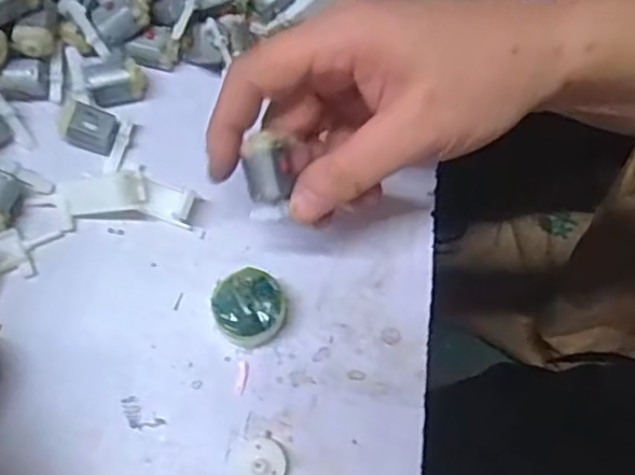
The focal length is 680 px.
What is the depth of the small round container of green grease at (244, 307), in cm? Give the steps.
Edges: (249, 266), (249, 349)
Physical size: about 3.8 cm
Apparent size = 349 - 266 = 83 px
Distance from the camera = focal length * physical size / apparent size = 680 * 3.8 / 83 = 31.1 cm
